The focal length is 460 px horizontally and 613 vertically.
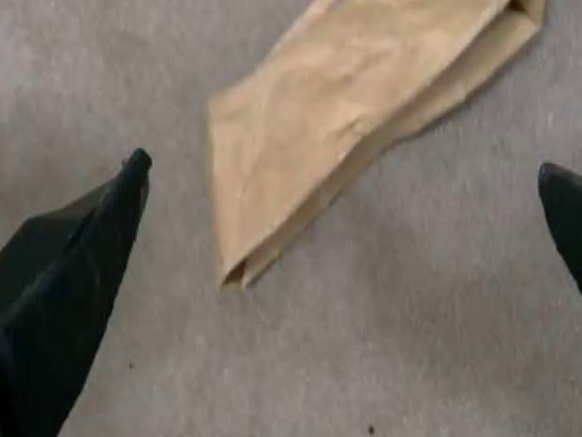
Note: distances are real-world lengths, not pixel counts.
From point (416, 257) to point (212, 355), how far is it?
10.2 centimetres

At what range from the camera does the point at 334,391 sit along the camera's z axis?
20.3cm

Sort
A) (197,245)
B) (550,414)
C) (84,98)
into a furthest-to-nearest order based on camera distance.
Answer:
(84,98) → (197,245) → (550,414)

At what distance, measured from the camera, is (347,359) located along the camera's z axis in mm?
204

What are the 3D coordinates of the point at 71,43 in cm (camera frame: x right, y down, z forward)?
(-14.7, -8.8, 30.9)

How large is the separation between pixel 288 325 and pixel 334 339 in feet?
0.073

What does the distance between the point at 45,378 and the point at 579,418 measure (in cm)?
18.3

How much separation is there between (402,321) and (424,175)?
0.171 ft

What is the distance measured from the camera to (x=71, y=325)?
9.0 centimetres

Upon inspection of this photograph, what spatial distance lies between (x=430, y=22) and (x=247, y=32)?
116 mm

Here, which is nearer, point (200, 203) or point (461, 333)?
point (461, 333)

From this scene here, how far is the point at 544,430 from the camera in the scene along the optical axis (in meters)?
0.176

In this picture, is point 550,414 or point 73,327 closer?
point 73,327

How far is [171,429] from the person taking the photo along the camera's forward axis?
22.2 centimetres

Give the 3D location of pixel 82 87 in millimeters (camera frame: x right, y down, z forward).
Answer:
(-133, -63, 296)

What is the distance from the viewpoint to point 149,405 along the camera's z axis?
0.228m

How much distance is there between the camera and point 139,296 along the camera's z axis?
0.245 m

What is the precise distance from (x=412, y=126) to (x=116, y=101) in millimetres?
183

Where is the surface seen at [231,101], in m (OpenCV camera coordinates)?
(-0.028, -0.041, 0.216)

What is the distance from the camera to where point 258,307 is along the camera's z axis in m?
0.220

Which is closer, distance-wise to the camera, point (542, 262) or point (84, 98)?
point (542, 262)

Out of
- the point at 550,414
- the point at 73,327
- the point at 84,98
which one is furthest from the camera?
the point at 84,98

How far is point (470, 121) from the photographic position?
21.4 cm
